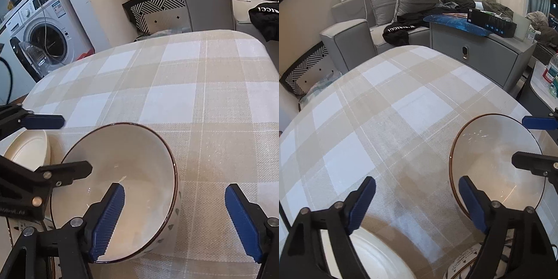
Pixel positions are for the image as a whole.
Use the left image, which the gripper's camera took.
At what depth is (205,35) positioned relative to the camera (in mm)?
326

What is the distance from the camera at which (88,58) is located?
0.47 metres

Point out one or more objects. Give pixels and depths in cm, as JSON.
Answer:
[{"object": "bowl", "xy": [119, 173], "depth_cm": 18.5}, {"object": "checked table", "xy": [209, 103], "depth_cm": 21.4}, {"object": "white plate", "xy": [28, 148], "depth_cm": 31.1}]

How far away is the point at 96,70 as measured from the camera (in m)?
0.40

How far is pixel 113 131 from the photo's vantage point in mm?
163

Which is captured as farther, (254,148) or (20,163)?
(20,163)

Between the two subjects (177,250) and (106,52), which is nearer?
(177,250)

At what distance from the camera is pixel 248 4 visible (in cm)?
59.4

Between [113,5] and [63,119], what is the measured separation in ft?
3.93

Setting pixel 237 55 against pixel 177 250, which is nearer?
pixel 177 250

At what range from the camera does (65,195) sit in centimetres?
15.4

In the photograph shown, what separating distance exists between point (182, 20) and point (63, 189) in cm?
149.8

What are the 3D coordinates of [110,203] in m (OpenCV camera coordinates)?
(-0.017, 0.035, 0.095)

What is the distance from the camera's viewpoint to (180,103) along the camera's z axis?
0.23 m

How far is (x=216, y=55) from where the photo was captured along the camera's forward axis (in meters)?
0.27

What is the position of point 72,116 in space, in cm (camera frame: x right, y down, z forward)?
(-12.5, -4.2, 31.6)

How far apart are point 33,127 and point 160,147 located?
158 millimetres

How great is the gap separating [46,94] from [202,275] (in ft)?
1.69
